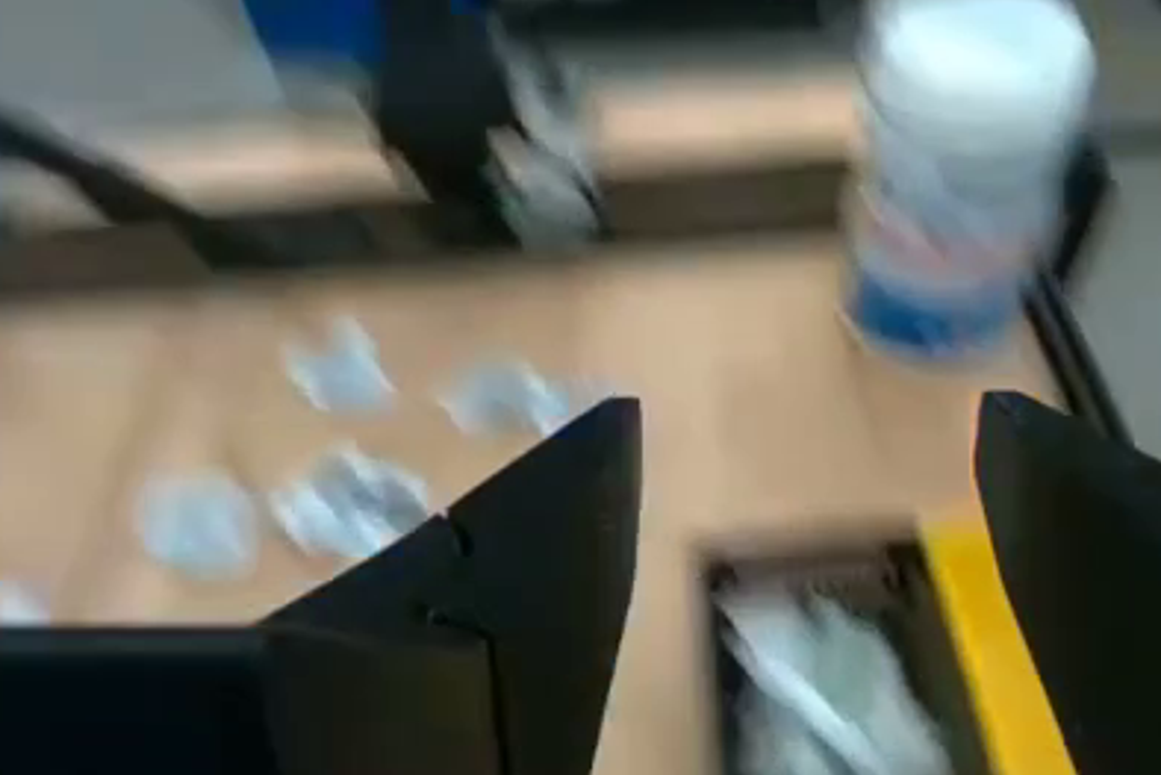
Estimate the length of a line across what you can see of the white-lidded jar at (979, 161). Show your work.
Real span ≈ 10.5 cm
Endpoints: (866, 154), (1066, 167)
Apparent span = sqrt((1066 - 866)^2 + (167 - 154)^2) = 200 px
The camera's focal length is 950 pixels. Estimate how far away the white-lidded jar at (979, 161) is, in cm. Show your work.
Depth = focal length * real span / apparent span = 950 * 10.5 / 200 = 49.9 cm
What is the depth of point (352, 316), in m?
0.643
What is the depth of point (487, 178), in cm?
63.7
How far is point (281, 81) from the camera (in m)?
2.315
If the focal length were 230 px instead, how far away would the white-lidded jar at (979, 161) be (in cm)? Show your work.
Depth = focal length * real span / apparent span = 230 * 10.5 / 200 = 12.1 cm
